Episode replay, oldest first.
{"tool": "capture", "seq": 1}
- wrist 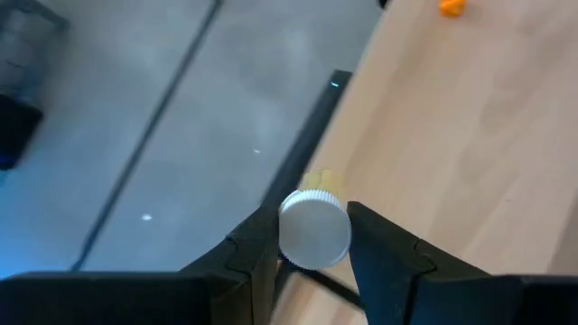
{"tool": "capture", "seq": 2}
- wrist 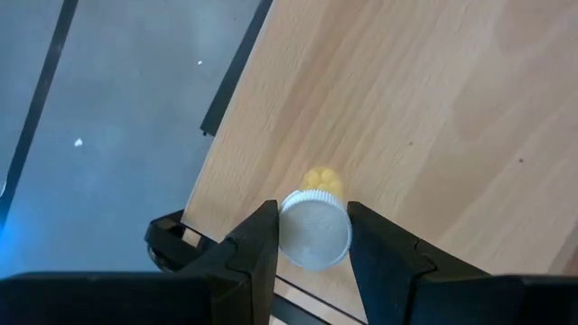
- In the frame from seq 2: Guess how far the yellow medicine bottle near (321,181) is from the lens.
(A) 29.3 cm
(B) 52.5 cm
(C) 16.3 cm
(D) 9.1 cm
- C
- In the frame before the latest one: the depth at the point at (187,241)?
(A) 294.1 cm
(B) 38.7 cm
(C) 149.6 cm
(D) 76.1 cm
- C
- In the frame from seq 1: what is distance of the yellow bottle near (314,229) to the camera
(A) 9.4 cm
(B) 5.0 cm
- A
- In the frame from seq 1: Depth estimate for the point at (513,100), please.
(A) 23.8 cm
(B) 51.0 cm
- A
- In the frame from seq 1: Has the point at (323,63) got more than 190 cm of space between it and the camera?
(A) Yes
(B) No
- B
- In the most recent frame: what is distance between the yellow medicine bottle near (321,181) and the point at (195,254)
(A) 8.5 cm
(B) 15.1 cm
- A
